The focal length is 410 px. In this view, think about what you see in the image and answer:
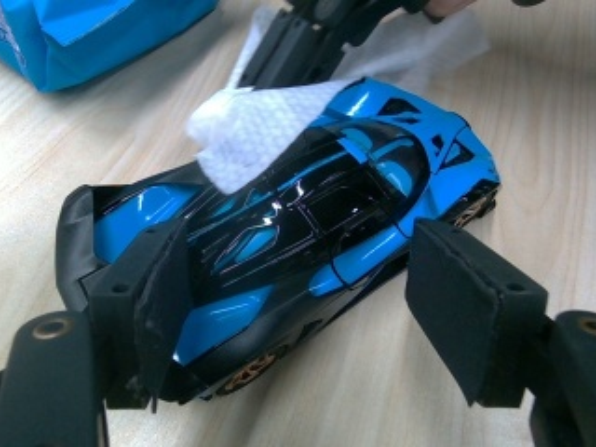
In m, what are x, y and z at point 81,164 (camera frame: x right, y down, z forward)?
(-0.088, -0.024, 0.156)

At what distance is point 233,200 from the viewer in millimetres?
114

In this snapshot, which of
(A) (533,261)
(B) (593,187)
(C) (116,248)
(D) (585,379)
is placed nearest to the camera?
(D) (585,379)

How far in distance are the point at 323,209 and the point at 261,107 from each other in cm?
4.3

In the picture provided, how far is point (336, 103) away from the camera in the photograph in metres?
0.150

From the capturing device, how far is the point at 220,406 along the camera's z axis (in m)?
0.113

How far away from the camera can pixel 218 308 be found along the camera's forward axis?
0.101 metres

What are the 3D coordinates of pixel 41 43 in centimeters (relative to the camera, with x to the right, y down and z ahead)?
(-10.1, -7.1, 15.0)

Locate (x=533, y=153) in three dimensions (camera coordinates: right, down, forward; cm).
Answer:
(9.8, -2.9, 17.8)

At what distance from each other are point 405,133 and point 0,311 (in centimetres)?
14.7

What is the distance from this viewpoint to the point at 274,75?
0.145m

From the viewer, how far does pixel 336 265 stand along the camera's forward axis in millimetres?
112

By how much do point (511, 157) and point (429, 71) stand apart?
0.191 ft

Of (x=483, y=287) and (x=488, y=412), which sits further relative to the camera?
(x=488, y=412)

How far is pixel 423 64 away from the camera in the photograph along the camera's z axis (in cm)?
19.6

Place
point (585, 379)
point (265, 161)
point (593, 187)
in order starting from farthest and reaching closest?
point (593, 187) → point (265, 161) → point (585, 379)

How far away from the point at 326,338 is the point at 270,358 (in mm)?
24

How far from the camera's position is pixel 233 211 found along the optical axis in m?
0.111

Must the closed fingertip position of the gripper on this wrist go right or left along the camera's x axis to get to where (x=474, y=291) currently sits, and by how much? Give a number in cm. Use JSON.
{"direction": "right", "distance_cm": 3.1}

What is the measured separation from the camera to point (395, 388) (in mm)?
121

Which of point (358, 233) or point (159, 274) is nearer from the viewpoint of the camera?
point (159, 274)

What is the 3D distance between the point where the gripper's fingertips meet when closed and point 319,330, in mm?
29

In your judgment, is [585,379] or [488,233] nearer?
[585,379]

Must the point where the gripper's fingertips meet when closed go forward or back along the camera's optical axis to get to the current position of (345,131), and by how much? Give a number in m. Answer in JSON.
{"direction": "forward", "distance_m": 0.021}

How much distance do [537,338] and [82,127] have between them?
0.576ft

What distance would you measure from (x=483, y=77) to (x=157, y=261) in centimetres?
19.2

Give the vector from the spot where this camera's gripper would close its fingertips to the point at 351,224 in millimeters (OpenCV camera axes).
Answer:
(16, -7, 3)
